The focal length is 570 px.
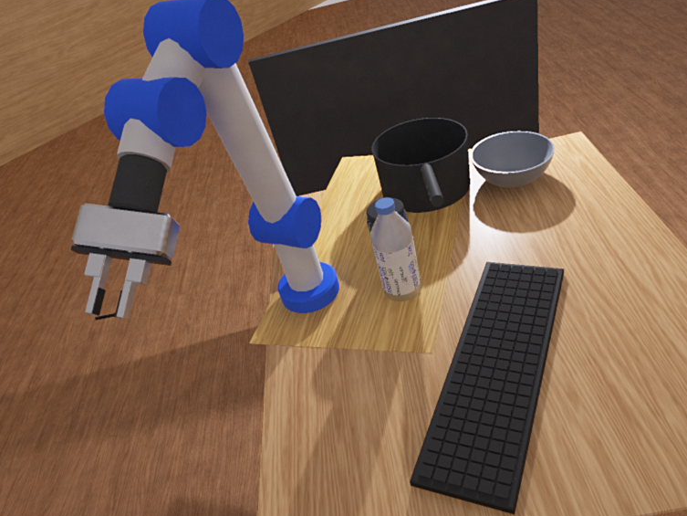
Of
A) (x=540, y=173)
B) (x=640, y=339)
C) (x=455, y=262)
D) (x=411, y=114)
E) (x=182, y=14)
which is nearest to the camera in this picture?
(x=182, y=14)

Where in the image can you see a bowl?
[513,158]

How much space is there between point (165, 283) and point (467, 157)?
5.192ft

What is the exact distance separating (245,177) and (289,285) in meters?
0.249

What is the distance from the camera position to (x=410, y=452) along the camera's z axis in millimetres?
766

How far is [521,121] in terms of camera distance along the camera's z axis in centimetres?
162.7

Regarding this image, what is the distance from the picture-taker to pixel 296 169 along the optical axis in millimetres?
1674

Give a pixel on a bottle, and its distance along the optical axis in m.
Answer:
(395, 253), 0.929 m

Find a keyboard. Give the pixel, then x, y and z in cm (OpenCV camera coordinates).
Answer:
(492, 389), at (20.8, 18.4, 79.6)

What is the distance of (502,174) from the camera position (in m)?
1.124

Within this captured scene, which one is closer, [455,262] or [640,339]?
[640,339]

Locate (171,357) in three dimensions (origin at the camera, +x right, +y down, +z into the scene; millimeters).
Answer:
(-602, 349, 2012)

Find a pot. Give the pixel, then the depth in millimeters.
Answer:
(419, 150), 1309 millimeters

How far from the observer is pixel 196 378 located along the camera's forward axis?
1906mm

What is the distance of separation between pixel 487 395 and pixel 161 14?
65.5cm

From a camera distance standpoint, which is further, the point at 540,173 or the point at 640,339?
the point at 540,173

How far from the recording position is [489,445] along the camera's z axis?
0.733 metres

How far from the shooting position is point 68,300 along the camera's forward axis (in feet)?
7.963

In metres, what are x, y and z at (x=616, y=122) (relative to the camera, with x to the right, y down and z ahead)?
(1.226, -0.607, 2.556)

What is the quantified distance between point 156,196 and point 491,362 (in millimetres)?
515

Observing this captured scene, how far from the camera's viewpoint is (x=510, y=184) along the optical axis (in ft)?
3.751
